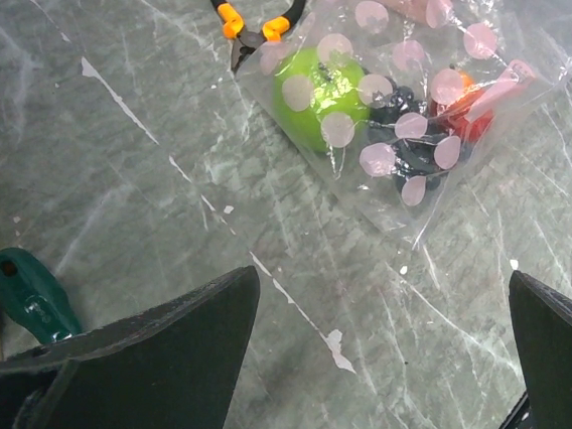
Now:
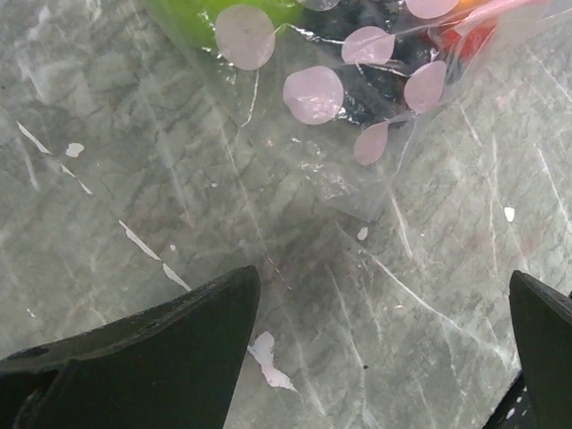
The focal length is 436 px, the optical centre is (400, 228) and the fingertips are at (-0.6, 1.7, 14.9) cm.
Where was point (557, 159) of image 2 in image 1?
[550, 228]
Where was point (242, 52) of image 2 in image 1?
[335, 137]
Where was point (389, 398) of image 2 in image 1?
[424, 388]
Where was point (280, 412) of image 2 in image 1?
[344, 387]
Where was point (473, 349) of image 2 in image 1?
[490, 361]
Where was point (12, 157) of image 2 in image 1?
[196, 212]
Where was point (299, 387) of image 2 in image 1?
[358, 371]
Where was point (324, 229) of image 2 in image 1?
[377, 265]
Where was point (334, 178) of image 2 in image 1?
[390, 218]
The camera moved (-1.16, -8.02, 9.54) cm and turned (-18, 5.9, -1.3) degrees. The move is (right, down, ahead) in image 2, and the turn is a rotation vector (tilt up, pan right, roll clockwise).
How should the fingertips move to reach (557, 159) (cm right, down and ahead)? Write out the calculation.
In image 1: (550, 228)
Lens distortion: small
With the camera's turn undone = (550, 228) rotated by (18, -5.9, 1.3) degrees = (509, 91)
Shift in y = 91 − 159 = -68 px
Pixels from centre = 91 − 228 = -137 px
Depth = (focal length × move down − pixels from centre × move ahead) ÷ shift = (436 × (-8.02) − (-137) × 9.54) ÷ (-68) = (-3496.72 − (-1306.98)) ÷ (-68) = -2189.74 ÷ (-68) = 32.2 cm
Right of the camera = (x − centre x) × depth ÷ focal length = (557 − 400) × 32.2 ÷ 436 = 11.6 cm
Down from the camera = (y − centre y) × depth ÷ focal length = (159 − 228) × 32.2 ÷ 436 = -5.1 cm
From the fingertips = (right, down, depth) − fingertips = (11.6, -5.1, 32.2) − (-0.6, 1.7, 14.9) = (12.2, -6.8, 17.3) cm
Would the fingertips close on that exact spot? no
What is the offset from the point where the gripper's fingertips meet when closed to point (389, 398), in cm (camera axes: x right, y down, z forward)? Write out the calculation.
In image 1: (424, 388)
Lens distortion: small
With the camera's turn undone = (424, 388) rotated by (18, -5.9, 1.3) degrees = (377, 244)
Shift in y = 244 − 398 = -154 px
Pixels from centre = 244 − 228 = 16 px
Depth = (focal length × move down − pixels from centre × move ahead) ÷ shift = (436 × (-8.02) − 16 × 9.54) ÷ (-154) = (-3496.72 − 152.64) ÷ (-154) = -3649.36 ÷ (-154) = 23.7 cm
Right of the camera = (x − centre x) × depth ÷ focal length = (389 − 400) × 23.7 ÷ 436 = -0.6 cm
Down from the camera = (y − centre y) × depth ÷ focal length = (398 − 228) × 23.7 ÷ 436 = 9.2 cm
From the fingertips = (right, down, depth) − fingertips = (-0.6, 9.2, 23.7) − (-0.6, 1.7, 14.9) = (0.0, 7.5, 8.8) cm
Would the fingertips close on that exact spot? no
